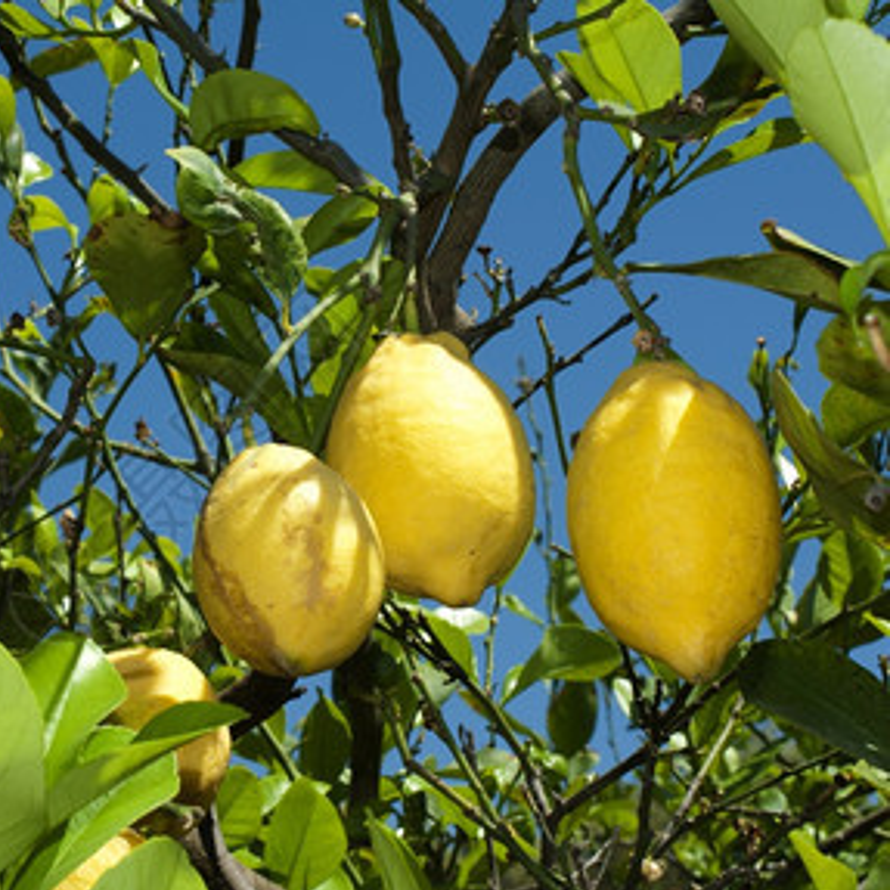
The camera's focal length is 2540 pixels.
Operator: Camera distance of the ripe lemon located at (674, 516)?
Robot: 28.8 in
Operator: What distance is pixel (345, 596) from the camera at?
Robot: 29.7 in
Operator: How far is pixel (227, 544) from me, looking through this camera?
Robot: 30.1 in
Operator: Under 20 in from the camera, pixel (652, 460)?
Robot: nope
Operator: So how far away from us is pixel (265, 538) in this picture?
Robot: 29.8 in
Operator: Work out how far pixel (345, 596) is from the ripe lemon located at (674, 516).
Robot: 3.9 in
